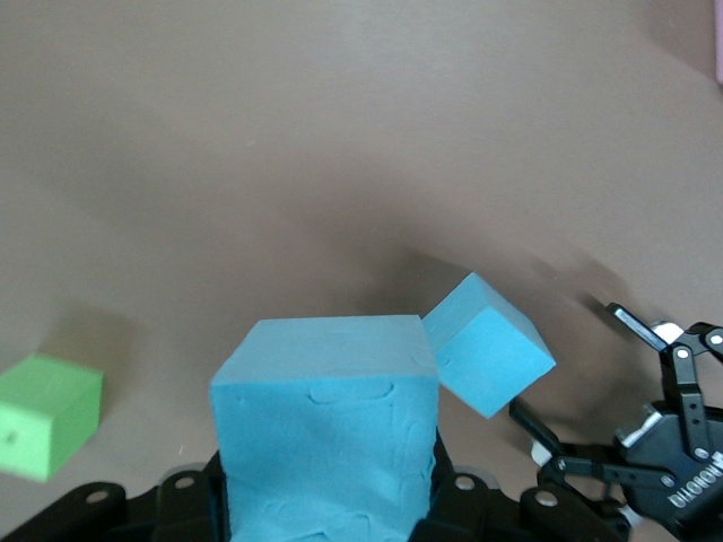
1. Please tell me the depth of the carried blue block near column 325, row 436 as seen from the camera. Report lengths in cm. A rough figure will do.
12 cm.
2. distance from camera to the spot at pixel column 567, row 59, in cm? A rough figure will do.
The camera is 26 cm from the spot at pixel column 567, row 59.
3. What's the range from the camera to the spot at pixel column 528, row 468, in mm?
The spot at pixel column 528, row 468 sits about 375 mm away.
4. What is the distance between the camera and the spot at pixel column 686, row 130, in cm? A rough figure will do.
Around 27 cm.
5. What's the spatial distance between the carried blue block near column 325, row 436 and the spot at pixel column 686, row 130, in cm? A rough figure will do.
About 30 cm, straight-line.
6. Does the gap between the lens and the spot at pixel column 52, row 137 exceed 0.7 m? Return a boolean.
false
